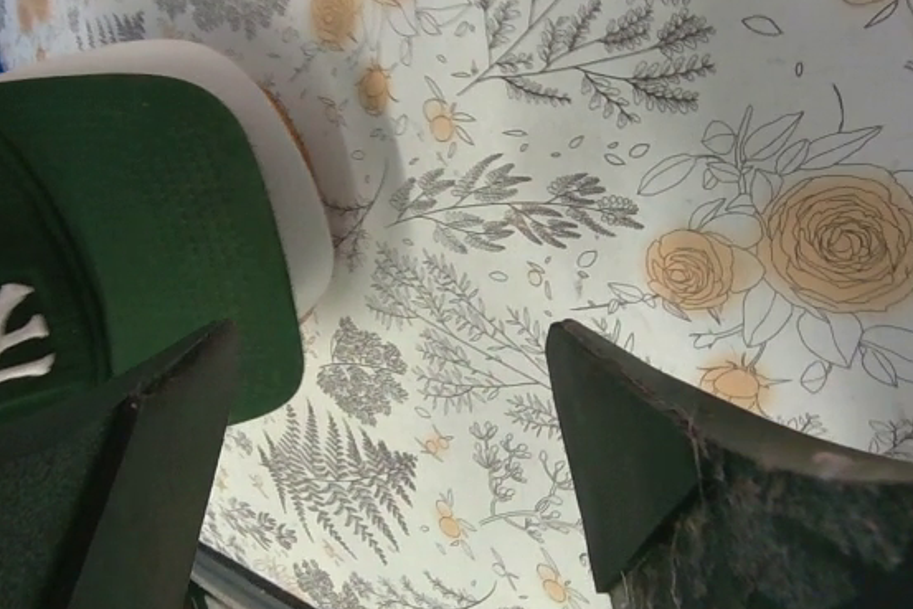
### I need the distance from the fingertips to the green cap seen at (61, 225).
137 millimeters

